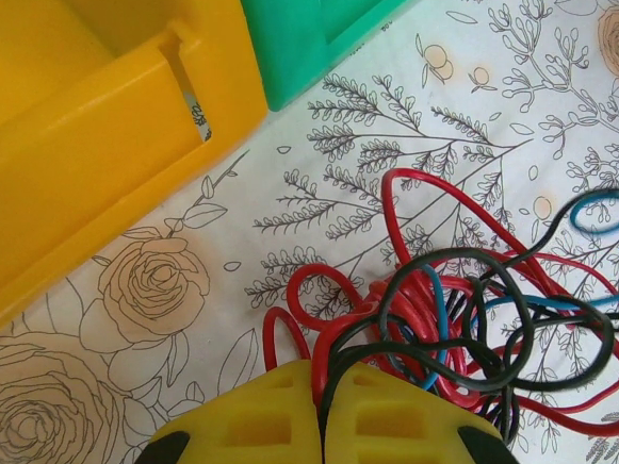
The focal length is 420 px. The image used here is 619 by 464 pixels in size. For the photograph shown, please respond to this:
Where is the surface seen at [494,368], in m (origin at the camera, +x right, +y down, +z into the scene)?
(0.045, 0.033, 0.099)

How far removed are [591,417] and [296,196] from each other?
0.455 ft

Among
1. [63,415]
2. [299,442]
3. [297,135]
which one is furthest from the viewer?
[297,135]

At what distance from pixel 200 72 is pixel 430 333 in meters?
0.078

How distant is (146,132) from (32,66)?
2.06 inches

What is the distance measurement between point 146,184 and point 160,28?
0.092 feet

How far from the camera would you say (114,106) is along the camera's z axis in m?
0.069

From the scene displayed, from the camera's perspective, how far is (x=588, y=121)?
169 mm

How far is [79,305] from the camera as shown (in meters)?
0.102

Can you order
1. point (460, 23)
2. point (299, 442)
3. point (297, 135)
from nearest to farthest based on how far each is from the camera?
point (299, 442), point (297, 135), point (460, 23)

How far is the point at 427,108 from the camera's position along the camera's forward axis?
0.143m

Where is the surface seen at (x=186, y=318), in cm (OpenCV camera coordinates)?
(-3.2, 2.3, 11.0)

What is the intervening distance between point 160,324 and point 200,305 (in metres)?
0.011

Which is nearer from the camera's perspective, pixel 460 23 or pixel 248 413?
pixel 248 413

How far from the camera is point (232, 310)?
11.4 cm

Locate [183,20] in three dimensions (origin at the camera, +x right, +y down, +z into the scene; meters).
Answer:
(-0.020, -0.034, 0.067)

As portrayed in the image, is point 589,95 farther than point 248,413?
Yes

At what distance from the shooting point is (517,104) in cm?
15.7

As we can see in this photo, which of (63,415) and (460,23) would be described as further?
(460,23)

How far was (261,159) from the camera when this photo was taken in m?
0.121

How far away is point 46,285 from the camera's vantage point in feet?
0.244

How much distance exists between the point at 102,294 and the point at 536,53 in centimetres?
17.8

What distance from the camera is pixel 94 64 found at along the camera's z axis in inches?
4.16
